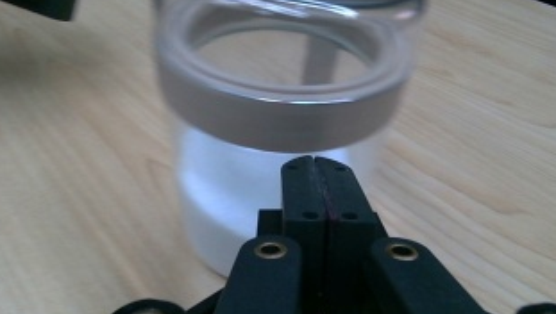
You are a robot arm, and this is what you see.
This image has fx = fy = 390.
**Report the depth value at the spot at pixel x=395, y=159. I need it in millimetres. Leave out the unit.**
221

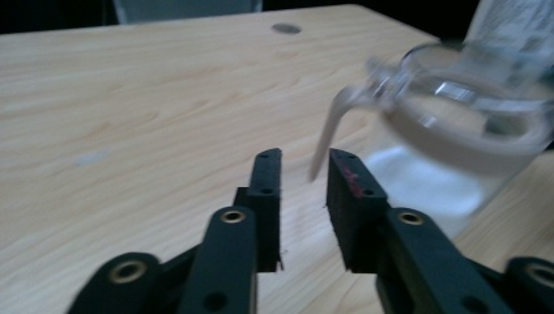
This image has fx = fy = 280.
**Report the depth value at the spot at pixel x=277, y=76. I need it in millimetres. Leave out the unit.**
343

